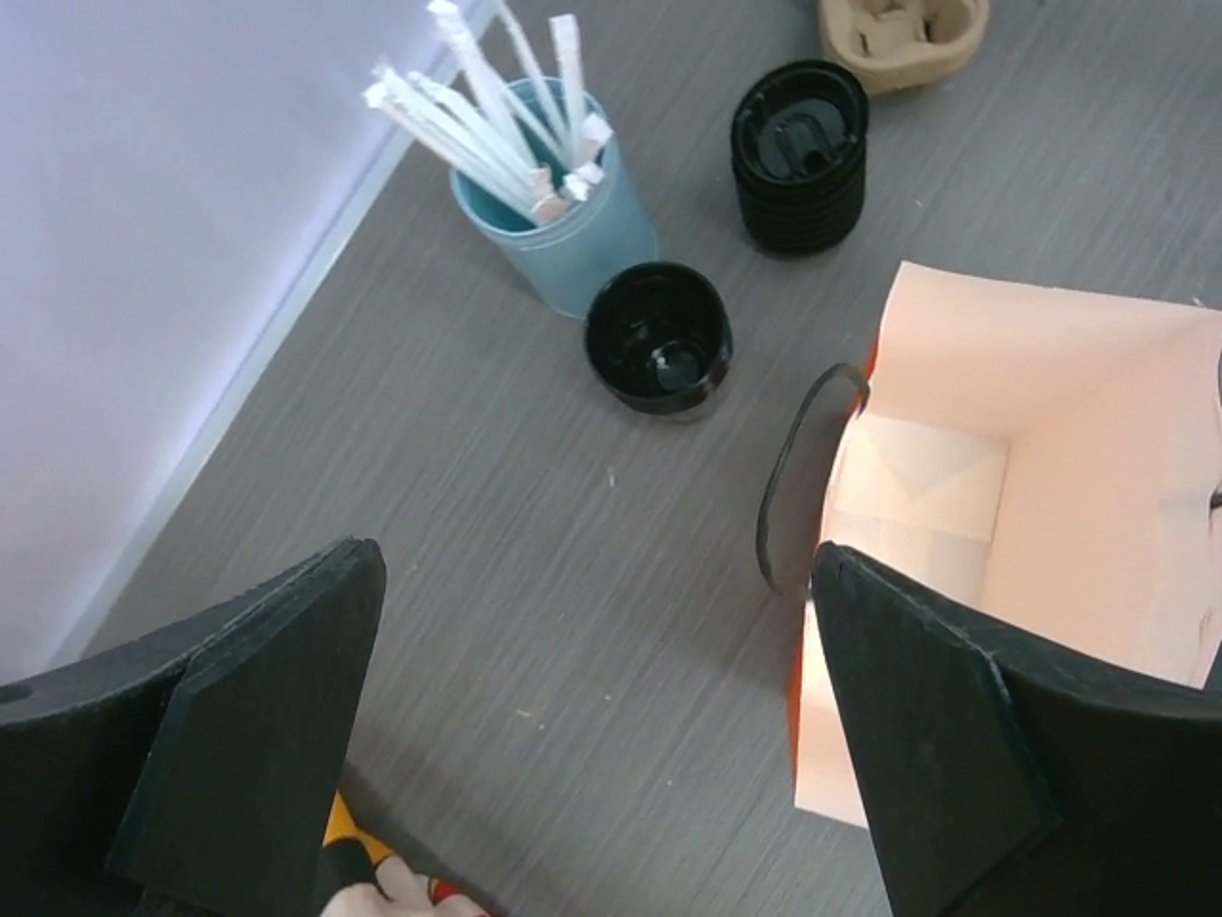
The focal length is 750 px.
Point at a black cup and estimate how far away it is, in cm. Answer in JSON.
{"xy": [659, 337], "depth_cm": 52.9}
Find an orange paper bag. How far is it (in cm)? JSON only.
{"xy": [1068, 478], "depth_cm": 39.4}
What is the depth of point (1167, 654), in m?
0.27
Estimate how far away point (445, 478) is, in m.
0.61
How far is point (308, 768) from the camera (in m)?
0.11
